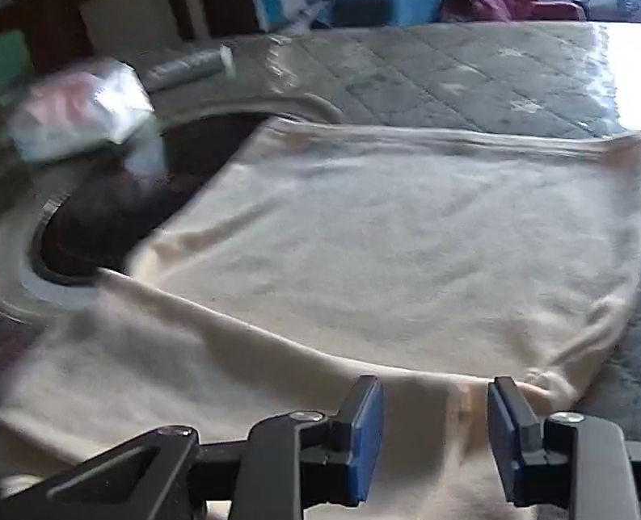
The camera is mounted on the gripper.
[request] From where this photo was taken, how far away is point x=29, y=368?
[reply] 27.4 cm
[request] Estimate the camera's range to point x=500, y=137.
[reply] 36.9 cm
[request] How much distance separates the camera from point x=335, y=51?
[reply] 61.6 cm
[request] Tell me which of point x=221, y=192 and point x=544, y=167 sits nearer to the lens.
[reply] point x=544, y=167
[request] If I'm looking through this camera, how far away is point x=250, y=113?
[reply] 53.0 cm
